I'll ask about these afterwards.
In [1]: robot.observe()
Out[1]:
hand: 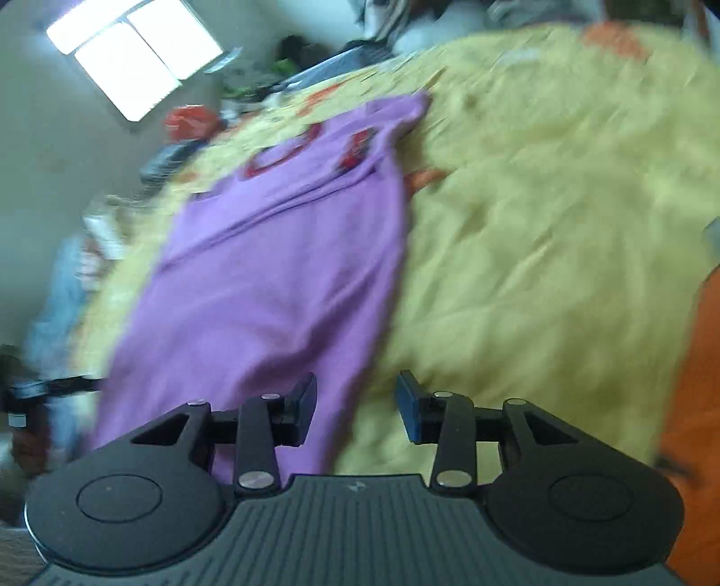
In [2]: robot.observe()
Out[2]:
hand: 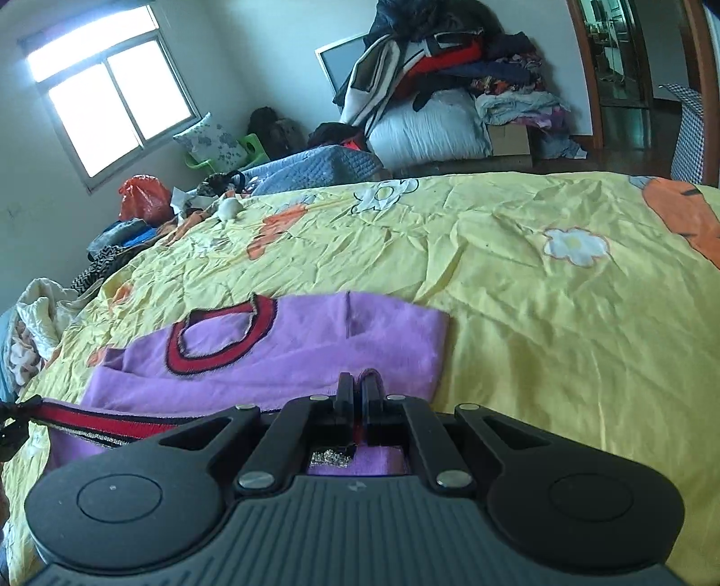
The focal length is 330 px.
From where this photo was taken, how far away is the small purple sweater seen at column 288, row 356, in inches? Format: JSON {"value_in": 11.1}
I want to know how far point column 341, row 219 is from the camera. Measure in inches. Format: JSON {"value_in": 18.0}
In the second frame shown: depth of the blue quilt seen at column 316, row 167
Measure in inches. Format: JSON {"value_in": 32.6}
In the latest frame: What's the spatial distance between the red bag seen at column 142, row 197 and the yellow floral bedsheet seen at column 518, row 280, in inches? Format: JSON {"value_in": 66.7}
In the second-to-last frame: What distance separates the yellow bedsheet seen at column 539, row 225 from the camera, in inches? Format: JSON {"value_in": 6.6}
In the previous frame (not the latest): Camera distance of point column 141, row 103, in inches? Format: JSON {"value_in": 70.7}
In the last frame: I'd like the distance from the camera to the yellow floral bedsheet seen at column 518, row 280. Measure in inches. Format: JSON {"value_in": 9.8}
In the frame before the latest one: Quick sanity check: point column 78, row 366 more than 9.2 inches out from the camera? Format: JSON {"value": true}
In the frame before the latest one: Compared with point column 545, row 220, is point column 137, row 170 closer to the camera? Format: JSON {"value": false}
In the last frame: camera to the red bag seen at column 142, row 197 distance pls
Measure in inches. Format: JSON {"value_in": 53.3}
